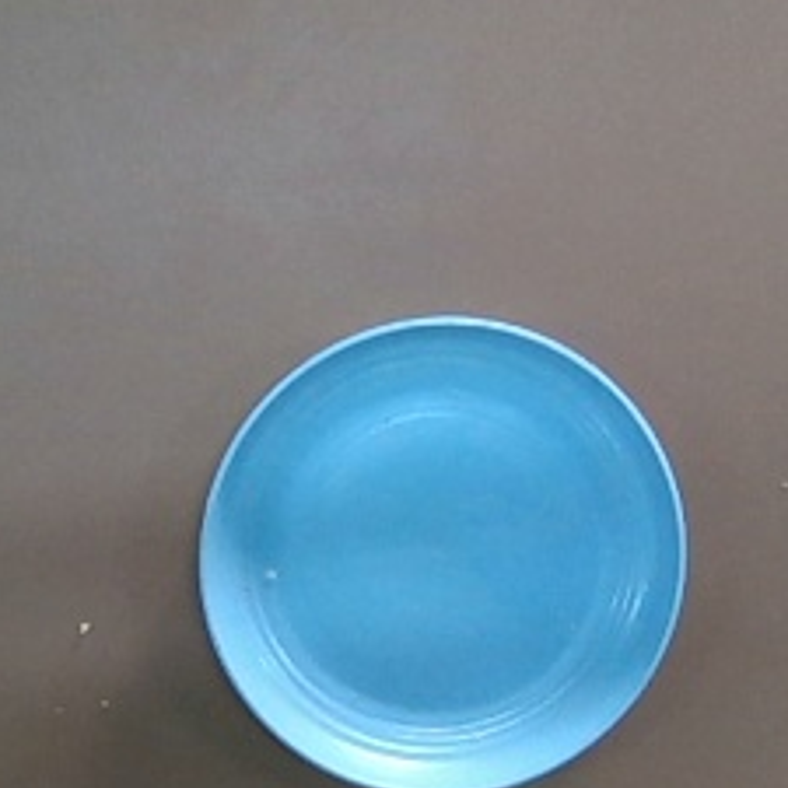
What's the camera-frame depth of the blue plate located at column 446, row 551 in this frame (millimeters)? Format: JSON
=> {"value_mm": 567}
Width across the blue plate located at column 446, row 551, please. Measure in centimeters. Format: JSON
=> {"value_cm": 19.7}
